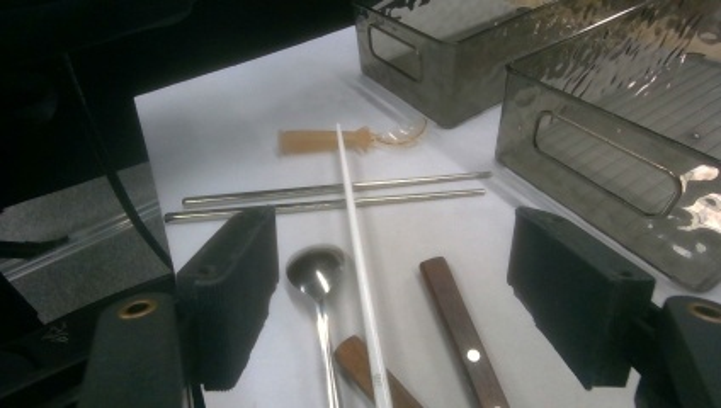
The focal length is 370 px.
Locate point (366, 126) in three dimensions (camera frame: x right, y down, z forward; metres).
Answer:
(0.006, -0.068, 0.323)

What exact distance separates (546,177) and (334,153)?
0.545 ft

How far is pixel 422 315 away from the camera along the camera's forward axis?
20.6cm

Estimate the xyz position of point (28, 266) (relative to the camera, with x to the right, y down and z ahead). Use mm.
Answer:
(-1031, 192, 1140)

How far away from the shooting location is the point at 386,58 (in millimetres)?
353

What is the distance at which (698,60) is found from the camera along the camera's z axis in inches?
13.64

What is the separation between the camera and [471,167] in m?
0.286

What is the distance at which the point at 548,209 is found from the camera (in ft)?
0.811

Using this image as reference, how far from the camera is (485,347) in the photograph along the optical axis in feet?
0.623

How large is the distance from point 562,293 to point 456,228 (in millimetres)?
168

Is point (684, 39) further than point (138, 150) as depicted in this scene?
No

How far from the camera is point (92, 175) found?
1303mm

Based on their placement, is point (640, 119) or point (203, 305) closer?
point (203, 305)

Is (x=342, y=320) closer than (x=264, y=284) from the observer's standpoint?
No

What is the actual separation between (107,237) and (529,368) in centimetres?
136.1

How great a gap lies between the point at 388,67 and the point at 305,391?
0.938ft

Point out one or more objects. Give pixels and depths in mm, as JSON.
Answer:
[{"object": "white table", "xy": [247, 109], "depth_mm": 390}, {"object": "shiny metal spoon", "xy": [315, 272], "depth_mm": 222}, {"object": "brown wooden handle", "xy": [459, 327], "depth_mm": 189}]

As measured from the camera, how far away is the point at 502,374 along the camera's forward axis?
7.08 inches
